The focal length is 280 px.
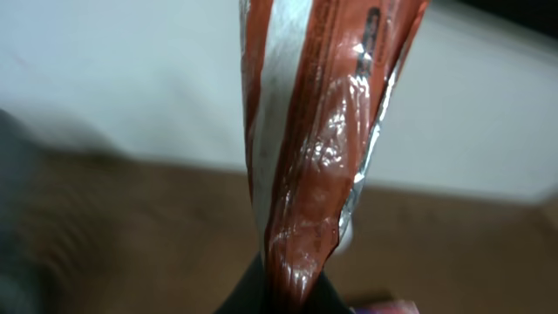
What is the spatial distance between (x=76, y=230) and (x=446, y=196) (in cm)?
78.5

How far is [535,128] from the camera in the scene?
1.961 feet

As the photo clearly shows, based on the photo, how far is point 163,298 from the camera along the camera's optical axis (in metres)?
0.380

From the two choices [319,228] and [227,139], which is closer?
[319,228]

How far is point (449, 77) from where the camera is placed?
45.5 cm

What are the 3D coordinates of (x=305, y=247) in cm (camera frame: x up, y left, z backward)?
(-2.1, -0.6, -6.7)

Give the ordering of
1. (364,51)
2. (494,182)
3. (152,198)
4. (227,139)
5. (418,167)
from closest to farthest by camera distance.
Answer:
1. (364,51)
2. (152,198)
3. (227,139)
4. (418,167)
5. (494,182)

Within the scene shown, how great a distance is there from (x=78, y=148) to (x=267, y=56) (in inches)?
20.65

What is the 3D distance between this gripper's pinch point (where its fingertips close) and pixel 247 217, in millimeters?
412

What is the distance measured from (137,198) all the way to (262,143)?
44.9 centimetres

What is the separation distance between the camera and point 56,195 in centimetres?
41.3

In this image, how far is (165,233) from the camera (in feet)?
1.420

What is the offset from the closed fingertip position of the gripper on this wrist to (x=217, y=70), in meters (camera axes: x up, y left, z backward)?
(0.155, 0.088, -0.297)

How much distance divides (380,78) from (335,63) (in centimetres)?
1.1

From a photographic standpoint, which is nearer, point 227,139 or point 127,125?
point 127,125

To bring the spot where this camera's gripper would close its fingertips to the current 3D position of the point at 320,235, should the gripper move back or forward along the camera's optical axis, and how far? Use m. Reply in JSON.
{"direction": "back", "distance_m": 0.028}

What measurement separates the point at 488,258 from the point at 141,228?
721mm

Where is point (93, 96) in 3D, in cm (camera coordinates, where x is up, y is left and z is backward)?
(8.7, 26.6, -39.7)

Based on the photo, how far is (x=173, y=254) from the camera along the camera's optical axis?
41.9 centimetres

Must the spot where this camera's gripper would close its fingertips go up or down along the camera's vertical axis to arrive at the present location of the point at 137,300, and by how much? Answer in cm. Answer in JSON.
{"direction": "down", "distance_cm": 15.4}

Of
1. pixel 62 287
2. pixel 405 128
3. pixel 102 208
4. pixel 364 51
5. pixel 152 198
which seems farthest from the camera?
pixel 405 128

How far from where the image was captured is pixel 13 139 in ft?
1.433

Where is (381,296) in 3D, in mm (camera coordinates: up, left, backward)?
(-242, -174, -489)

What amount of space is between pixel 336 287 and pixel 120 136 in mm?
437

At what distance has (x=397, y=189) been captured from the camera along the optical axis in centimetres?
67.4

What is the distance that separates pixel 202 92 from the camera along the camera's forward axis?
417 millimetres

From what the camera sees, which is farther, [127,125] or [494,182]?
[494,182]
